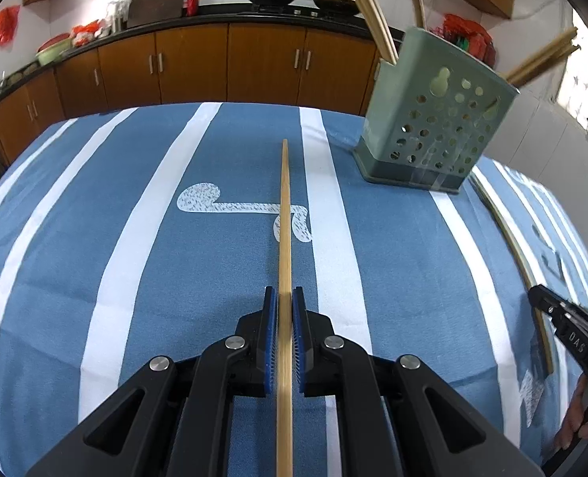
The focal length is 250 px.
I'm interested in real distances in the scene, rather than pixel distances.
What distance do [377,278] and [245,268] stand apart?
0.083m

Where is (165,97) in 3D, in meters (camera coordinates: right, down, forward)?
(-0.695, -0.776, 1.048)

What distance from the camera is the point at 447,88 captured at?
0.136 m

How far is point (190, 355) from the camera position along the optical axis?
0.104 m

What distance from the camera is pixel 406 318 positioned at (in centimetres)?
13.4

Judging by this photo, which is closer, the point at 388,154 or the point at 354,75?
the point at 388,154

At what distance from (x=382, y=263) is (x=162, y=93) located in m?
1.413

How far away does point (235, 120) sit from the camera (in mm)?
255

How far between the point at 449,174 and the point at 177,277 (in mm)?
260

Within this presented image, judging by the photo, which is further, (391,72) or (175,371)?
(391,72)

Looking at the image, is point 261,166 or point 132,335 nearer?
point 132,335

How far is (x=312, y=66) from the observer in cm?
104.0

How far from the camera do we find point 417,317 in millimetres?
135

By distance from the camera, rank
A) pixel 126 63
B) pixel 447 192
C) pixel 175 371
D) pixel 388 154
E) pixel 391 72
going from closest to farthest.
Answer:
pixel 175 371, pixel 391 72, pixel 388 154, pixel 447 192, pixel 126 63

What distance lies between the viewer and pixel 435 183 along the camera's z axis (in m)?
0.220

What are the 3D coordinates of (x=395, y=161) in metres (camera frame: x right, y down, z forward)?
(0.092, -0.068, 0.200)

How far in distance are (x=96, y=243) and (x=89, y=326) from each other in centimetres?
6.2

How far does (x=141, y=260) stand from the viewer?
132 millimetres

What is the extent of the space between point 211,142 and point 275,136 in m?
0.067

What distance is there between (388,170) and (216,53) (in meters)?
1.201

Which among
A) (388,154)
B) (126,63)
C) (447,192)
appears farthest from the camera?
(126,63)

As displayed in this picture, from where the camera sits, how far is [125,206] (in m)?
0.156

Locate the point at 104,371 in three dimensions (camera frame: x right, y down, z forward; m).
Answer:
(-0.098, 0.071, 0.085)
